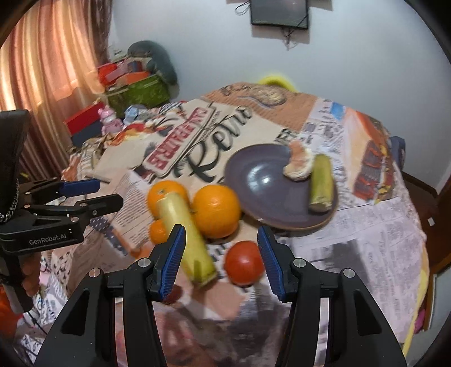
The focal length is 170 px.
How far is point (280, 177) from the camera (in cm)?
28.6
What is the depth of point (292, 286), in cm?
6.2
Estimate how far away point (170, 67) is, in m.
1.23
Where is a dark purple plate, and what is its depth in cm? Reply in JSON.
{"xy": [271, 198], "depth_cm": 25.5}
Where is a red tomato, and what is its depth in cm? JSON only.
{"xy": [243, 264], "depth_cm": 15.7}
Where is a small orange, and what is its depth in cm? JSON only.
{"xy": [216, 212], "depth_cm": 19.0}
